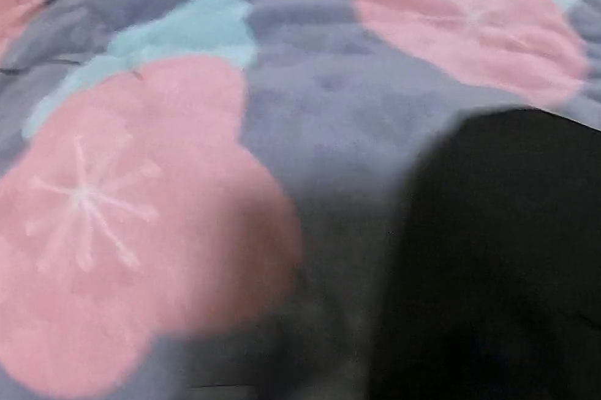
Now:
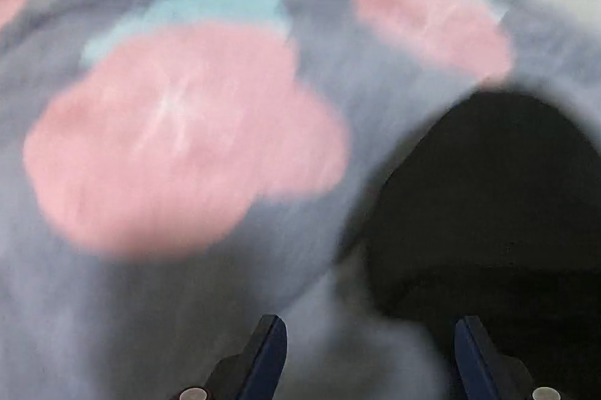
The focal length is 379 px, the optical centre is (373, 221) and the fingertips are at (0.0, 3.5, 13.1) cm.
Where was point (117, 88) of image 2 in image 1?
[41, 174]
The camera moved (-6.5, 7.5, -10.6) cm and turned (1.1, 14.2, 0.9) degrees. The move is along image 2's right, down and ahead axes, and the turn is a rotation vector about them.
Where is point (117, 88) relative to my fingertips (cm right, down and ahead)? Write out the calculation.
Same point in image 1: (41, 174)
Lens distortion: too large to triangulate
Estimated depth ≈ 22.5 cm
Right of the camera ≈ -19.3 cm
Down from the camera ≈ -10.0 cm
Offset = (right, down, depth) - fingertips = (-19.3, -10.0, 22.5) - (0.0, 3.5, 13.1) = (-19.3, -13.5, 9.4) cm
Would the fingertips close on that exact spot? no
